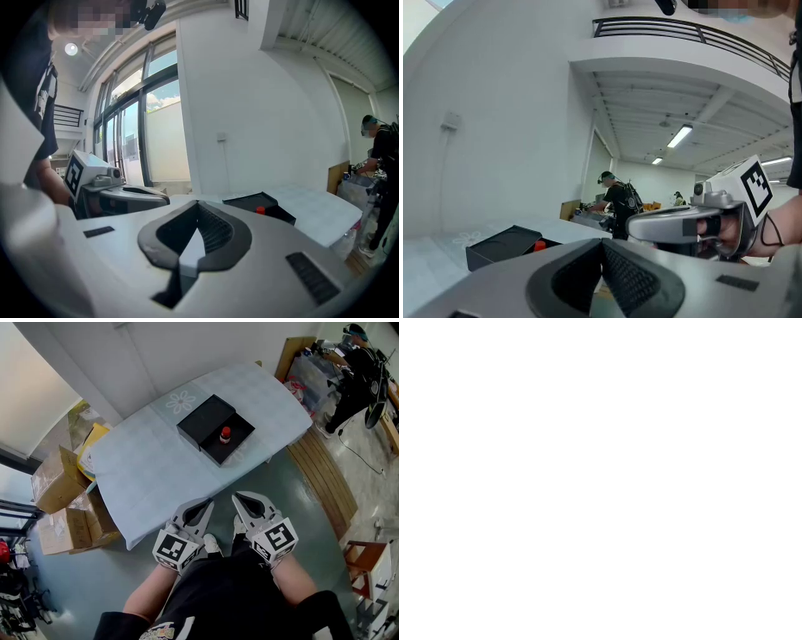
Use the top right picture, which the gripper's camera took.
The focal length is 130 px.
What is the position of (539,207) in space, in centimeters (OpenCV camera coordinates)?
(-64.8, 49.9, 119.8)

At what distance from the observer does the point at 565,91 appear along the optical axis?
149.9 cm

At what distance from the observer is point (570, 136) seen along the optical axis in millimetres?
1747

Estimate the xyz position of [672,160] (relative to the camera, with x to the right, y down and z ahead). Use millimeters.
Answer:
(2724, 23, 4820)

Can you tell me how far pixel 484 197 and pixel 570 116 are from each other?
1.361 m

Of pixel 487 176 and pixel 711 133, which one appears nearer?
pixel 487 176

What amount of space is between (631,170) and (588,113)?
2999 mm

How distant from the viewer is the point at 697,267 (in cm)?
4.3

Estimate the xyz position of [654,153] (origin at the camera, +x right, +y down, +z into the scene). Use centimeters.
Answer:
(185.8, -23.8, 451.6)

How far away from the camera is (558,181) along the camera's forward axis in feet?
5.110

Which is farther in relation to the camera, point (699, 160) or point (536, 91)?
point (699, 160)

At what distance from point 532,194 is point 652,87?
90.89 inches

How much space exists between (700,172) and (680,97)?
3.660m

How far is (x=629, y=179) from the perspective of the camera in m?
4.583

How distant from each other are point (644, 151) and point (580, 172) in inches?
124.78

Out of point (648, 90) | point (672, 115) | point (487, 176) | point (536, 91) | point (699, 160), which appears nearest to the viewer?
point (487, 176)

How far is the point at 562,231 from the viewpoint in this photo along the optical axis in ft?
2.211

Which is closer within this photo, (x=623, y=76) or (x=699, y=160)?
(x=623, y=76)

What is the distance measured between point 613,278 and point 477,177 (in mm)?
917

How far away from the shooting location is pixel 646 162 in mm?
4662

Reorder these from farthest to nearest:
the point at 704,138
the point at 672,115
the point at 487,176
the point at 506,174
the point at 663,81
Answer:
the point at 704,138
the point at 672,115
the point at 663,81
the point at 506,174
the point at 487,176

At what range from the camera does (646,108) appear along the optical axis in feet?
8.407

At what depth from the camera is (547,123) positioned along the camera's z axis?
124.4 cm
